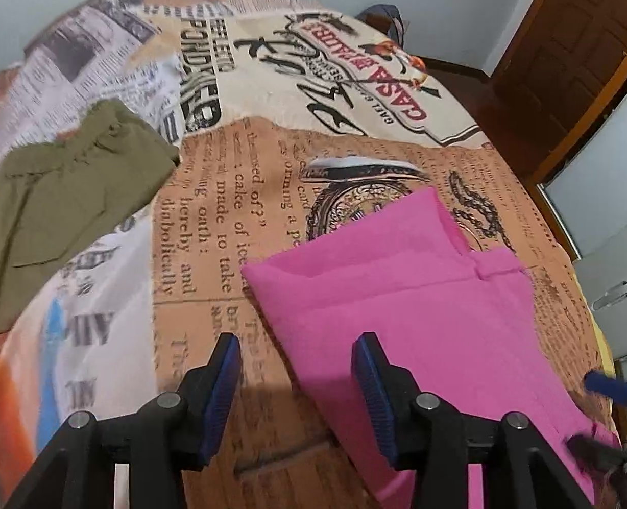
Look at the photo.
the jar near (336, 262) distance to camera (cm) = jar not visible
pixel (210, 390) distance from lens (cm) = 8
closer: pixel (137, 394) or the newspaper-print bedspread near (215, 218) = pixel (137, 394)
